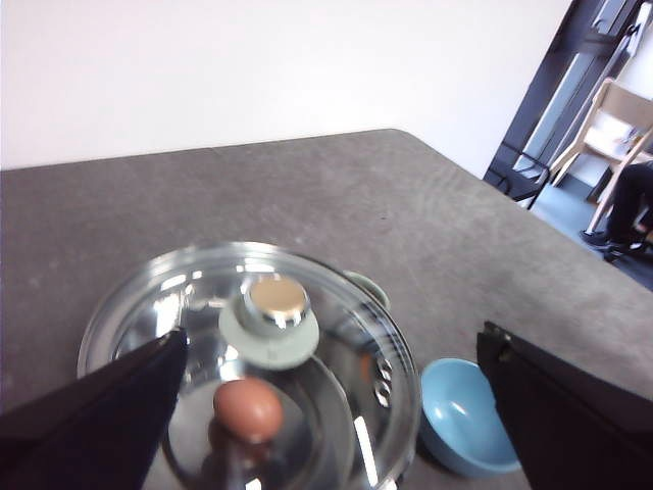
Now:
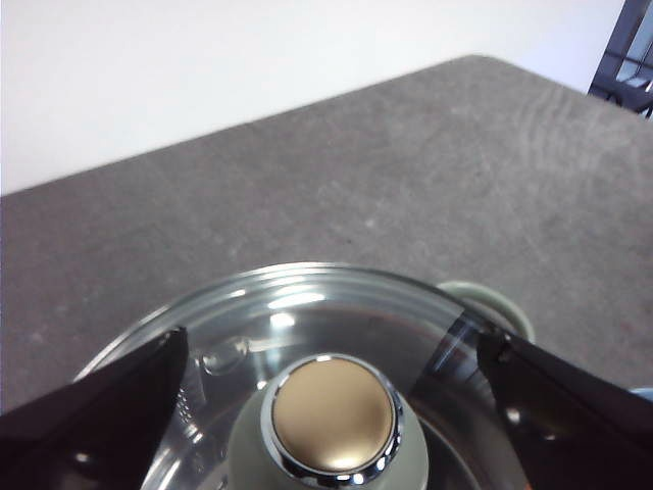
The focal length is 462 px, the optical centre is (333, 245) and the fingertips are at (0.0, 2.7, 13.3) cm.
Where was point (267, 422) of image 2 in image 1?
[248, 299]
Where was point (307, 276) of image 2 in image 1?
[262, 253]
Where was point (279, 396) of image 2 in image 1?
[252, 290]
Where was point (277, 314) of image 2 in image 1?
[240, 275]
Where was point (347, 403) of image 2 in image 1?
[285, 296]
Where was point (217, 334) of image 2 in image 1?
[202, 279]
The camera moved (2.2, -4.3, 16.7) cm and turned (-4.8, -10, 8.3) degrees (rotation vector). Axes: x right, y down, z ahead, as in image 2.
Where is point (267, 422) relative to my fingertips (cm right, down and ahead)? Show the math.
Same point in image 1: (248, 299)
Lens distortion: small
Corrected for the turn = (248, 299) rotated by (4.8, 10, -8.3) degrees = (335, 265)
Shift in y = 265 - 422 = -157 px
Pixels from centre = 265 - 245 = 20 px
Depth = (focal length · move down - pixels from centre · move ahead) / shift = (462 · (-4.3) - 20 · 16.7) / (-157) = (-1986.6 - 334) / (-157) = -2320.6 / (-157) = 14.8 cm
Right of the camera = (x - centre x) · depth / focal length = (267 - 333) · 14.8 / 462 = -2.1 cm
Down from the camera = (y - centre y) · depth / focal length = (422 - 245) · 14.8 / 462 = 5.7 cm
From the fingertips = (right, down, depth) - fingertips = (-2.1, 5.7, 14.8) - (0.0, 2.7, 13.3) = (-2.1, 3.0, 1.5) cm
Between the fingers? no
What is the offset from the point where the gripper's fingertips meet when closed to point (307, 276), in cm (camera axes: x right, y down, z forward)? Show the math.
Same point in image 1: (262, 253)
Lens distortion: small
Corrected for the turn = (262, 253) rotated by (4.8, 10, -8.3) degrees = (342, 219)
Shift in y = 219 - 276 = -57 px
Pixels from centre = 219 - 245 = -26 px
Depth = (focal length · move down - pixels from centre · move ahead) / shift = (462 · (-4.3) - (-26) · 16.7) / (-57) = (-1986.6 - (-434.2)) / (-57) = -1552.4 / (-57) = 27.2 cm
Right of the camera = (x - centre x) · depth / focal length = (307 - 333) · 27.2 / 462 = -1.5 cm
Down from the camera = (y - centre y) · depth / focal length = (276 - 245) · 27.2 / 462 = 1.8 cm
From the fingertips = (right, down, depth) - fingertips = (-1.5, 1.8, 27.2) - (0.0, 2.7, 13.3) = (-1.5, -0.9, 13.9) cm
Between the fingers? no
